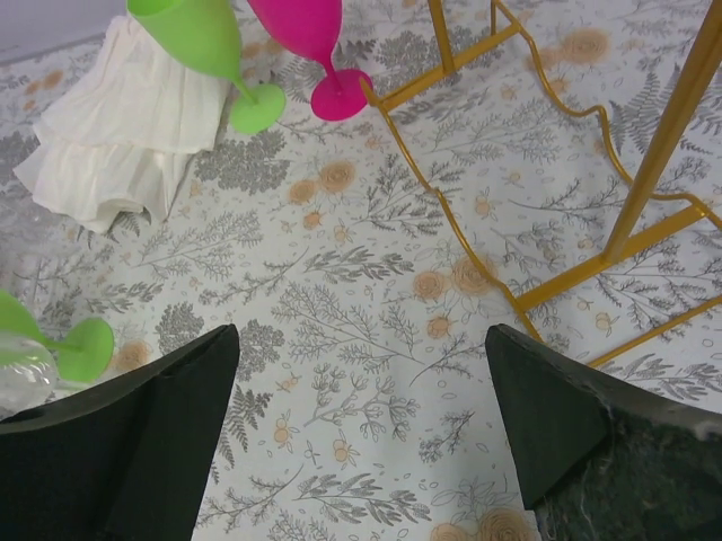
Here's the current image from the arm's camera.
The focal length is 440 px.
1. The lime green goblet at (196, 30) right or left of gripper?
left
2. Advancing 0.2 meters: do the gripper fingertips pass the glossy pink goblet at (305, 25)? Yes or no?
No
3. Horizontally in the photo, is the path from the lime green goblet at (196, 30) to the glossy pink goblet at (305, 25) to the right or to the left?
right
